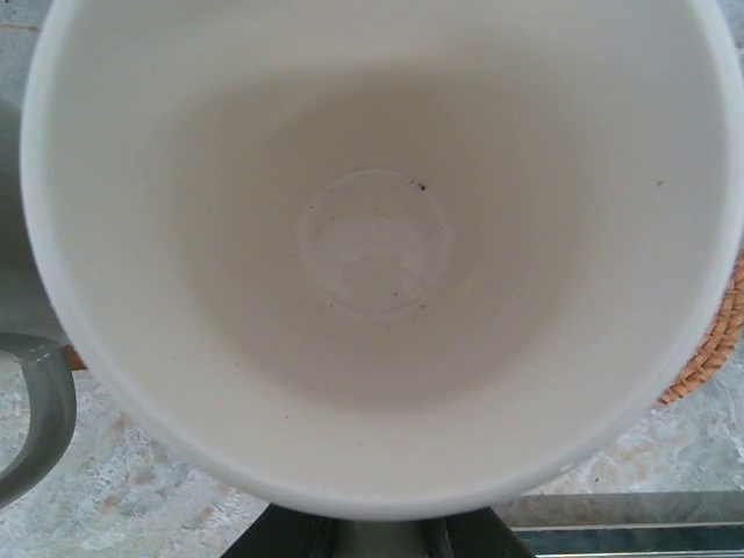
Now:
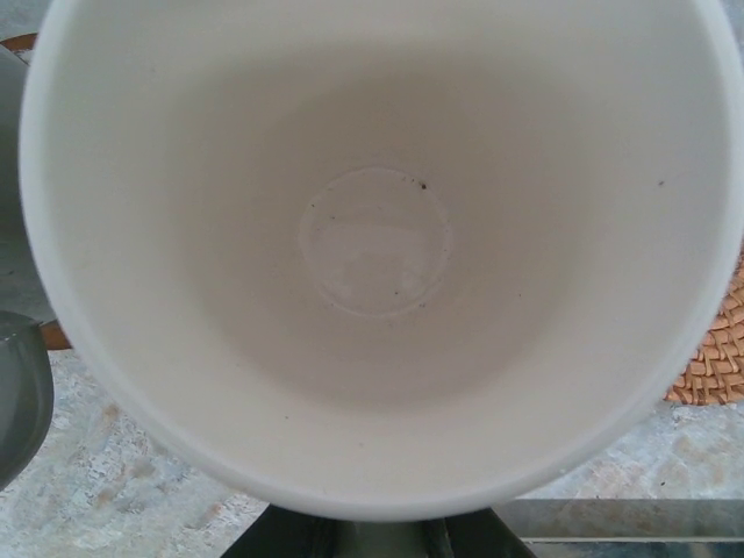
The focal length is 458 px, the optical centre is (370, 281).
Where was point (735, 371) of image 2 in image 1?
hidden
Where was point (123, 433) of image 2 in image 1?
[128, 444]
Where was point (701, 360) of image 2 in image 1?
hidden
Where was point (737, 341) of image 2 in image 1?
hidden
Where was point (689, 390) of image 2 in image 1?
hidden
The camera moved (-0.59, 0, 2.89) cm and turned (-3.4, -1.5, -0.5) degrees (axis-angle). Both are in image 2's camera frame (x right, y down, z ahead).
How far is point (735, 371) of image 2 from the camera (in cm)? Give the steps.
In image 1: hidden, so can't triangulate
Depth: about 15.6 cm
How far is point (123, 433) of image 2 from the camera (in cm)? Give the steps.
In image 1: (128, 444)
Lens distortion: small
Without the rotation = (128, 444) rotated by (3.4, 1.5, 0.5) degrees = (146, 410)
Shift in x = 146 - 123 = 23 px
Pixels from centre = 146 - 370 = -224 px
Depth = (focal length * move right - pixels from centre * move ahead) / shift = (458 * (-0.59) - (-224) * 2.89) / 23 = (-270.22 - (-647.36)) / 23 = 377.14 / 23 = 16.4 cm
